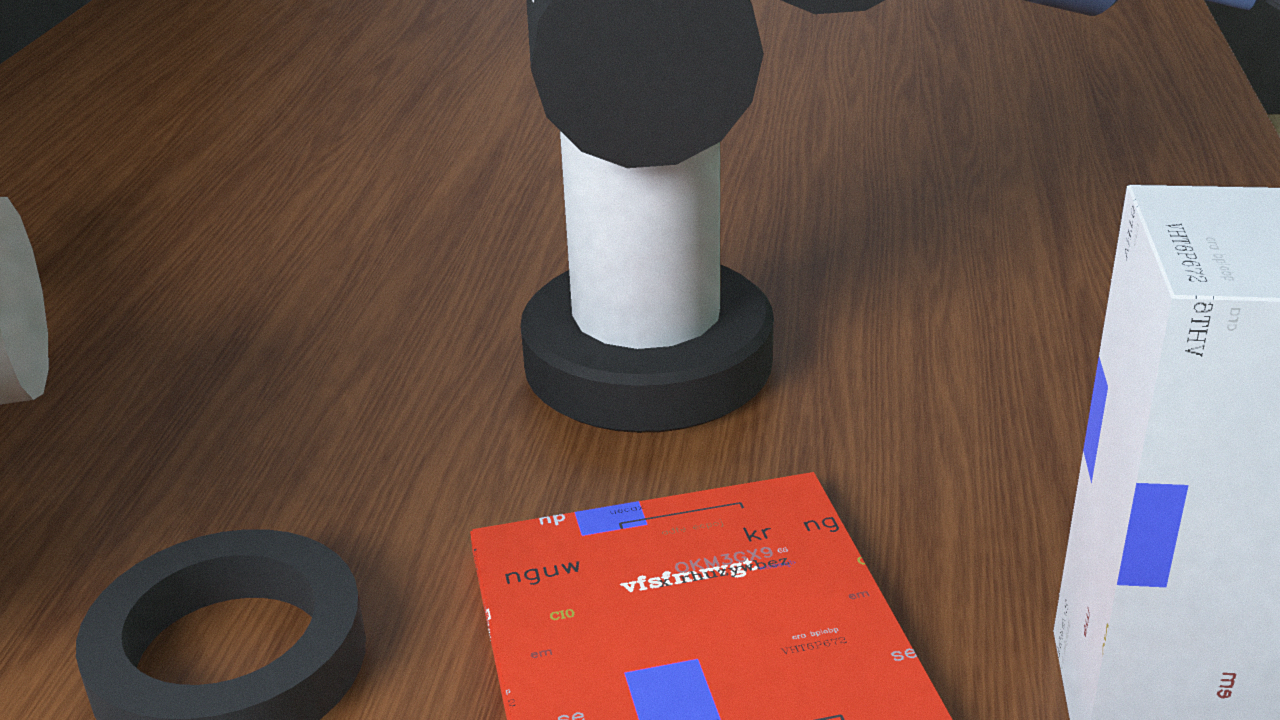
How do pixel (91, 633) and pixel (308, 347) compare, which is closer to the camera?
1. pixel (91, 633) 2. pixel (308, 347)
1.
How do pixel (980, 418) and pixel (860, 574) compare, which is closer to the camera?
1. pixel (980, 418) 2. pixel (860, 574)
2.
How do pixel (1276, 607) and pixel (496, 630) compare, which is closer to the camera?
1. pixel (496, 630) 2. pixel (1276, 607)
2.
need distance pixel (91, 633) to pixel (980, 418)
1. 42.4 cm 2. 28.2 cm
1.
Can you tell how far pixel (704, 687) is from the camera?
1. 15.4 cm 2. 23.6 cm 3. 36.1 cm 4. 55.2 cm
4.
